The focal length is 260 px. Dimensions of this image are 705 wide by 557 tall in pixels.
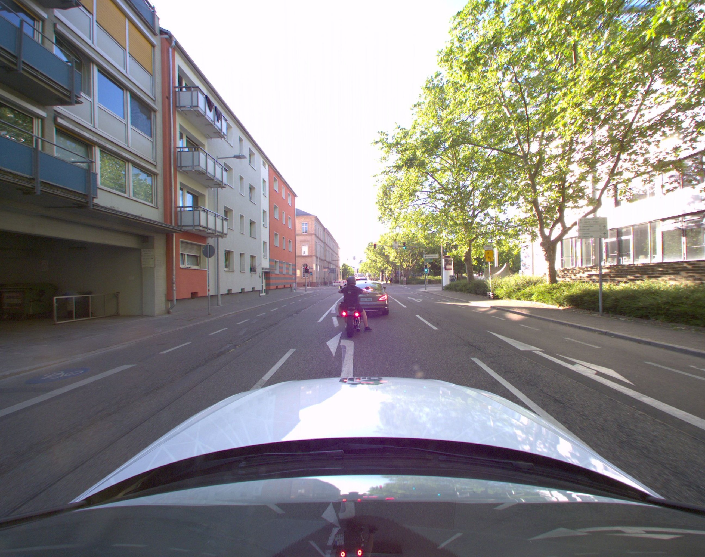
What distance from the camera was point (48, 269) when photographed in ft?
37.2

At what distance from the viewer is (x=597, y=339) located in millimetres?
6623

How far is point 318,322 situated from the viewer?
926 cm

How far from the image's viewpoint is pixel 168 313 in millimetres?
11780

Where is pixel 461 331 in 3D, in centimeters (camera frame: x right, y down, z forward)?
(298, 154, 754)

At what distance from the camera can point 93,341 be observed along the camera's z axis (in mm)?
7172

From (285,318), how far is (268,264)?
48.1 ft

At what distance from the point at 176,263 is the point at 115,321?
3281 millimetres

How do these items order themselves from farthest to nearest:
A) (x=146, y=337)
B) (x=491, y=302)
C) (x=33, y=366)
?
(x=491, y=302), (x=146, y=337), (x=33, y=366)

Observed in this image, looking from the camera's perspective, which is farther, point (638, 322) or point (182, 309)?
point (182, 309)

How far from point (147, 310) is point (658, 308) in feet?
59.7

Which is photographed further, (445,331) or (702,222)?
(702,222)

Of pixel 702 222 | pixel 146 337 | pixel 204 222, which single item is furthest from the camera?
pixel 702 222

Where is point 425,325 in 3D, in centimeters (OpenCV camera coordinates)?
(221, 154, 852)

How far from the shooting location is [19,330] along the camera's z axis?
8196 mm

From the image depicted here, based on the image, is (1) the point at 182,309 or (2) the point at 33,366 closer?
(2) the point at 33,366

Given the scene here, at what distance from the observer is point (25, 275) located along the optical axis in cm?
1136

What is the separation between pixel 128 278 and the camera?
11294mm

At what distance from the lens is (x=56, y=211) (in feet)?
24.7

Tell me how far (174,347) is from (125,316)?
7.38m

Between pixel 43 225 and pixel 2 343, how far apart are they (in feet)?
11.0

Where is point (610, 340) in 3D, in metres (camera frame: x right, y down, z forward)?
(6.24, 1.54, 6.50)

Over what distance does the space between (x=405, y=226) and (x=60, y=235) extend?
23.1 metres
